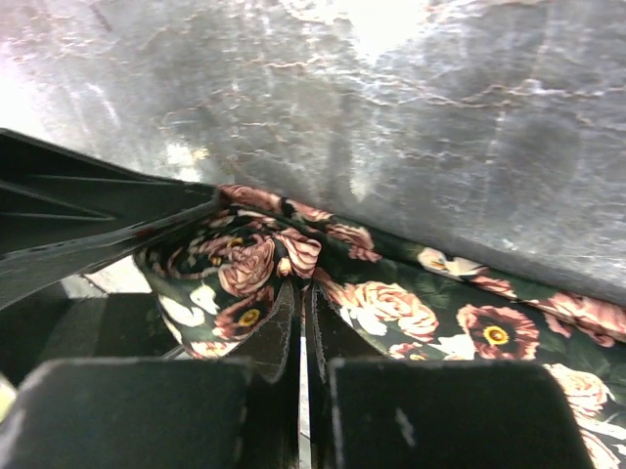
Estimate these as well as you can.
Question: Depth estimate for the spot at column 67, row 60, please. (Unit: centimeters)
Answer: 16.2

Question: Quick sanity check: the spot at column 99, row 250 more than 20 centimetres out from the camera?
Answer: no

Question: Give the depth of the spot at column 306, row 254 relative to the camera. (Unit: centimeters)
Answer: 13.1

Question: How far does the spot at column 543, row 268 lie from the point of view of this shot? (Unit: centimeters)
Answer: 10.3

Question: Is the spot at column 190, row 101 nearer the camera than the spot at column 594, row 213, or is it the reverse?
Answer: spot at column 594, row 213

